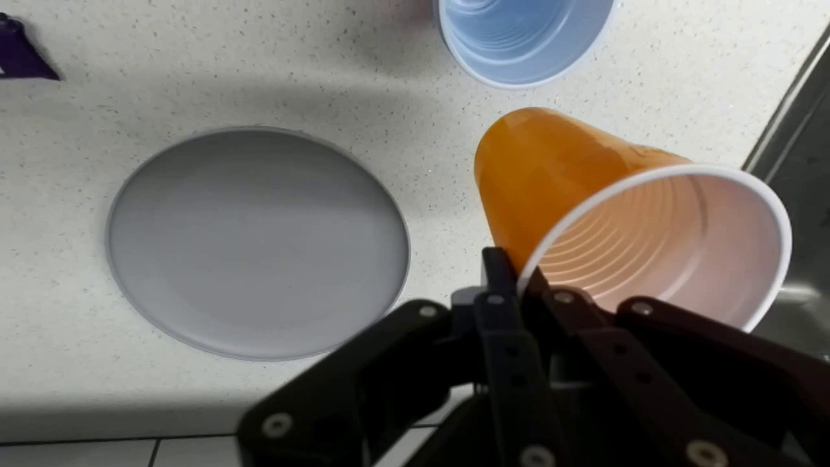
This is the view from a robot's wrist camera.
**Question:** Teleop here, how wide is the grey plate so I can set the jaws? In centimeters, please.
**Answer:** ~26.9 cm.

